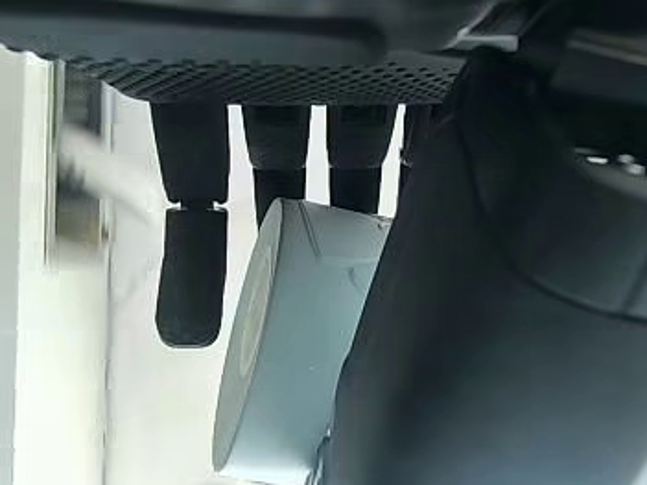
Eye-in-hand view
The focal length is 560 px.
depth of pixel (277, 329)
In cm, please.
roughly 11.6 cm

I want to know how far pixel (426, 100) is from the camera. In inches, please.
roughly 4.7 in

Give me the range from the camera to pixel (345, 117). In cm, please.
roughly 15.8 cm

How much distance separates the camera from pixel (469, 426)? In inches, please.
roughly 3.0 in

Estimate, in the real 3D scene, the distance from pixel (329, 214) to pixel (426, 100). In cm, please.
roughly 3.6 cm

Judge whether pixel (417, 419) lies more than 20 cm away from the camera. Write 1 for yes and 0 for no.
0

